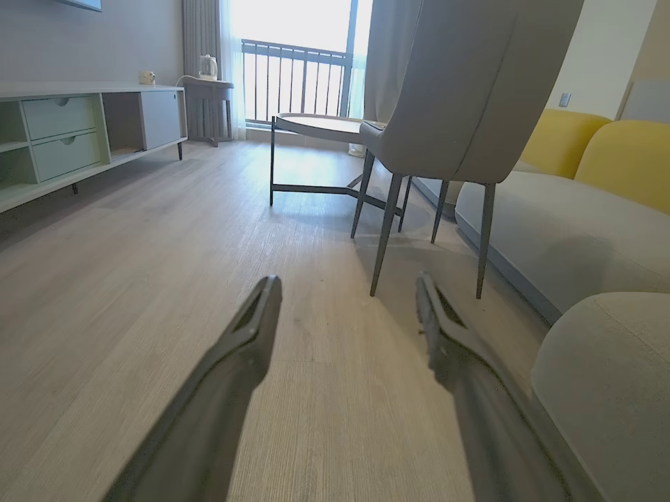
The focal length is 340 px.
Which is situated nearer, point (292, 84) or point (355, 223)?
point (355, 223)

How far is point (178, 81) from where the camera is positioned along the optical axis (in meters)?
3.128

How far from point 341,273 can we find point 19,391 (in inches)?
35.08

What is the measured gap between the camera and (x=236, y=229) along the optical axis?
1566mm

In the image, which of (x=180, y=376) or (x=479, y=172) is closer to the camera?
(x=180, y=376)

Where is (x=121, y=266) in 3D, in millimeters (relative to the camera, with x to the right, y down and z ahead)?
(-721, 52, 1191)

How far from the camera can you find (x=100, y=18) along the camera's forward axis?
210.6 centimetres

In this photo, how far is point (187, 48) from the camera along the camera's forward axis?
3343 mm

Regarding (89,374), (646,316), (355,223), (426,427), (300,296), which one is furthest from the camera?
(355,223)

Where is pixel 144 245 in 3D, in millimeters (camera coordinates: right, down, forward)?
(-726, -22, 1344)

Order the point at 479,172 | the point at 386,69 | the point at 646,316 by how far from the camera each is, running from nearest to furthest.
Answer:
the point at 646,316 → the point at 479,172 → the point at 386,69

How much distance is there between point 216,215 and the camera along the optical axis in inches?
66.45

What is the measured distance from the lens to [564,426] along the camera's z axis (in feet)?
1.868

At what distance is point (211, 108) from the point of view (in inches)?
131.24

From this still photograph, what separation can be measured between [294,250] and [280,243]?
0.088 metres

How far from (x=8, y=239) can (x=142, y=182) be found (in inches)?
33.60

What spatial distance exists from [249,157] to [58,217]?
166.0 cm

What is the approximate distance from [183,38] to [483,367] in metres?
4.142

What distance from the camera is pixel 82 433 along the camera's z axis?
650mm

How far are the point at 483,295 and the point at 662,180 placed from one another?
36.64 inches

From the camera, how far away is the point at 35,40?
5.412ft

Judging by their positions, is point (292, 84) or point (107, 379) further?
point (292, 84)

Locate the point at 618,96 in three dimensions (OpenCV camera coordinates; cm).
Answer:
(173.0, -94.7, 190.5)
